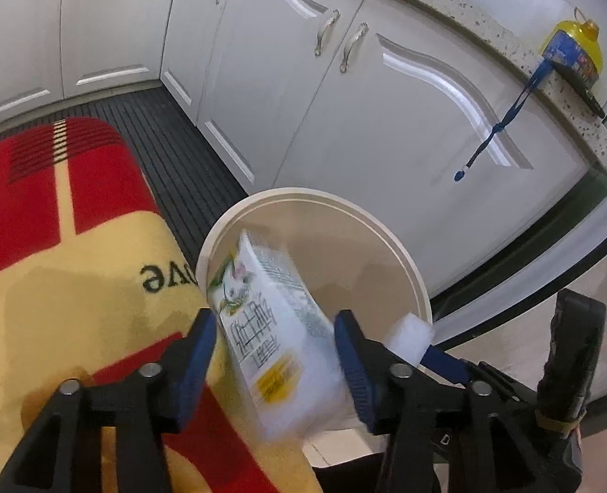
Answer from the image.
front-most of the hanging blue lanyard at 490,137, the dark ribbed mat at 168,142:
the hanging blue lanyard
the round cream bin at 310,192 range from camera:
33.8 cm
range to the red-and-yellow cloth at 48,271:
11.4 cm
camera distance the surface at 504,190 minus the surface at 462,367:
14.7 cm
measured depth of the surface at 485,212:
36.9 cm
distance to the surface at 500,213 minus distance to the surface at 211,338:
24.3 cm
the surface at 188,126 to the dark ribbed mat at 168,142 dist:
12.6 cm
sensor-to-surface at 188,126 distance:
97.5 cm
